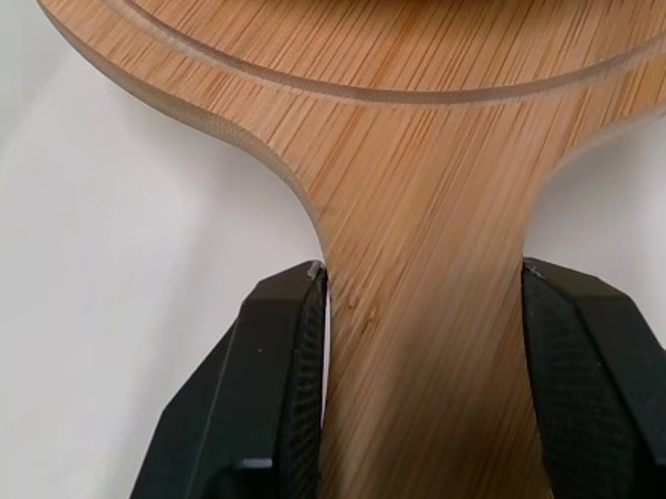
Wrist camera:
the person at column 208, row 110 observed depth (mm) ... not in view
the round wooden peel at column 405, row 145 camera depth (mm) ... 104
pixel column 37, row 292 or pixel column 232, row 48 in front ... pixel column 232, row 48
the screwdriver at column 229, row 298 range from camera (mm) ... screwdriver not found
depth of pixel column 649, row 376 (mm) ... 63
